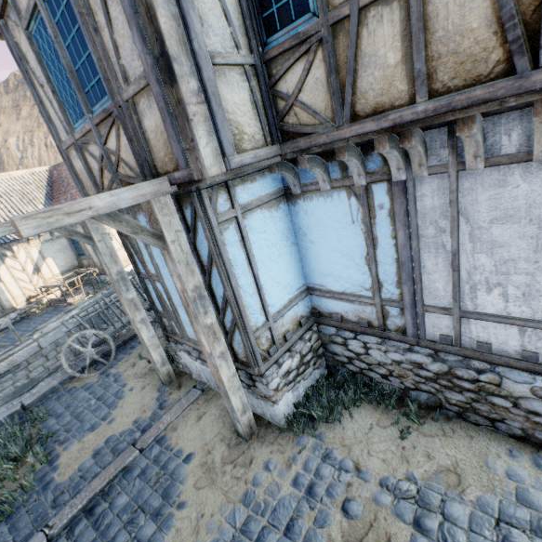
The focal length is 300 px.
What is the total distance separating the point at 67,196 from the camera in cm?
1518

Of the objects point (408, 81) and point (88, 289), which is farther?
point (88, 289)

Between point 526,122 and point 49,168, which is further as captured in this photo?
point 49,168

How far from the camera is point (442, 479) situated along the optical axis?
11.8ft

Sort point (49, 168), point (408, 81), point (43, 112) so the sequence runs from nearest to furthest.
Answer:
point (408, 81)
point (43, 112)
point (49, 168)

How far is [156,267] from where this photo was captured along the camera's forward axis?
5334 millimetres

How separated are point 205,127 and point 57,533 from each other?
5.73 metres

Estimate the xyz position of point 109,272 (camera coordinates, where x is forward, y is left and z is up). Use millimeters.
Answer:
(5561, 3026, -35)

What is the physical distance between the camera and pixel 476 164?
2.95 metres

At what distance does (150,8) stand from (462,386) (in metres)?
5.39

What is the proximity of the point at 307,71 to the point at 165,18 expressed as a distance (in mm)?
1388

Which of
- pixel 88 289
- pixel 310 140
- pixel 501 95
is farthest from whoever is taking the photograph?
pixel 88 289

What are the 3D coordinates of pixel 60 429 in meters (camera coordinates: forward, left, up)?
(6.15, 4.36, -3.28)

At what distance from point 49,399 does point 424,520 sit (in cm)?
813

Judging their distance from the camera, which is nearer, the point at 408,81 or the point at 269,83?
the point at 408,81

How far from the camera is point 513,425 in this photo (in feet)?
12.2

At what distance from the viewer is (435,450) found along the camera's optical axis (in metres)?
3.92

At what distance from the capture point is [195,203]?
3.66m

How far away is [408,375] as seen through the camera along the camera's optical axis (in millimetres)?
4452

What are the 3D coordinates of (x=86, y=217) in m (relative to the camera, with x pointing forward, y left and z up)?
(2.88, 1.78, 0.52)

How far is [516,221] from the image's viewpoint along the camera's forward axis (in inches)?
118

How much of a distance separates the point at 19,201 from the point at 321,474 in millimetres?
18248

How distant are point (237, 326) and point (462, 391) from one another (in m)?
3.18
